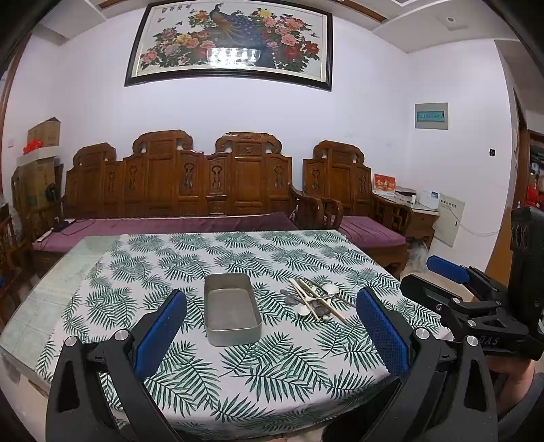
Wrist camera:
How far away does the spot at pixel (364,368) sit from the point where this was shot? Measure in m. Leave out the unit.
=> 0.340
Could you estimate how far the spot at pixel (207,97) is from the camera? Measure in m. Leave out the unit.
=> 1.360
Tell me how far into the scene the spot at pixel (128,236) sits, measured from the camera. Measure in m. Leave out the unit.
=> 0.838
